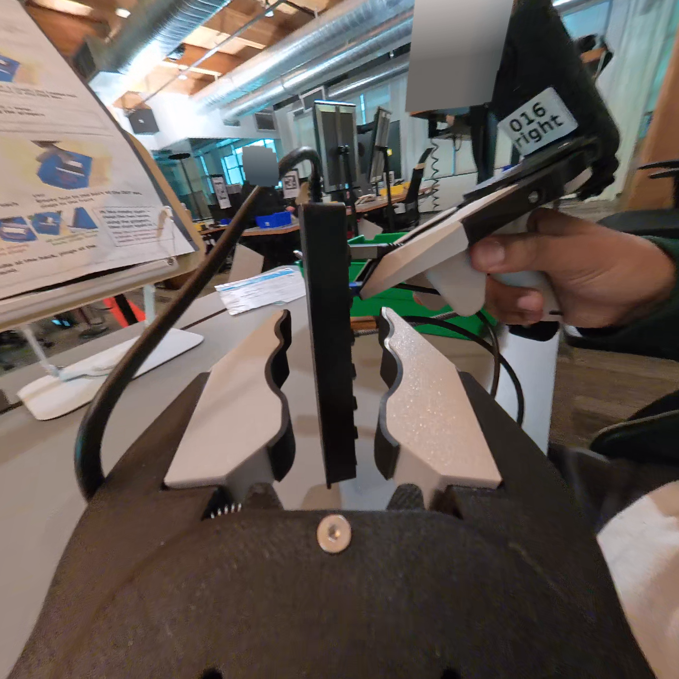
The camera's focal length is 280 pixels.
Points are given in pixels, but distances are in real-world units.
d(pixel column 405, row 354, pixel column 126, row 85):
238.1 in.
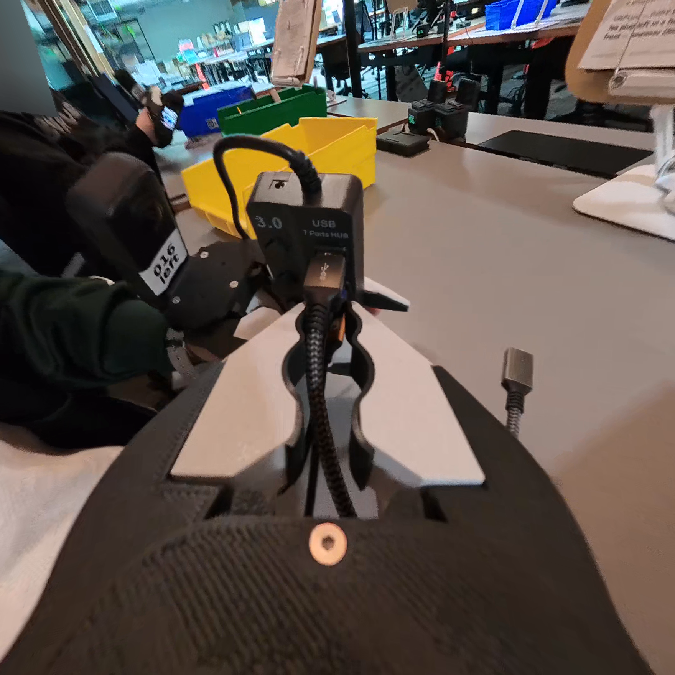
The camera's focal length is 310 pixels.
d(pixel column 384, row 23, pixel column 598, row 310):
178.8 in.
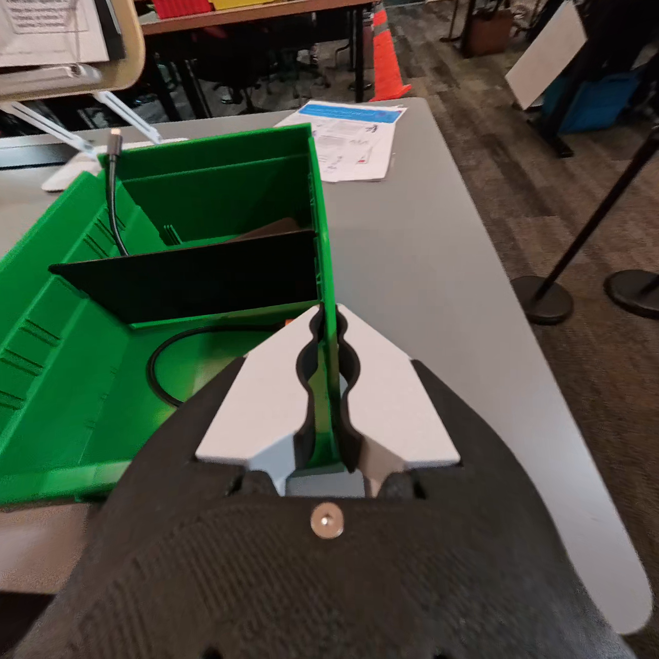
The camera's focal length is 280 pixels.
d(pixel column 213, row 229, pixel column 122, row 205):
3.4 in.
